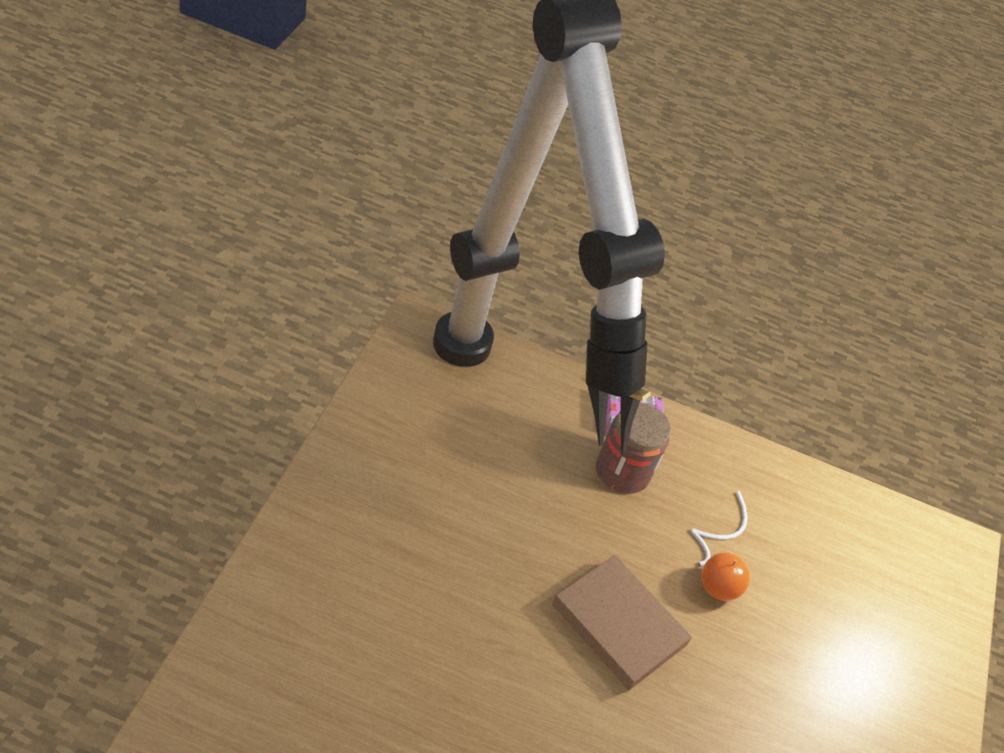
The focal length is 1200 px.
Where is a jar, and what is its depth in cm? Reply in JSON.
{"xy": [638, 453], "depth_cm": 159.5}
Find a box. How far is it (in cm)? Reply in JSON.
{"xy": [622, 622], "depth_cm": 150.6}
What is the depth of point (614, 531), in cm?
162.4
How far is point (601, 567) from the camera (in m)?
1.55
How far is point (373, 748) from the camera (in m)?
1.37
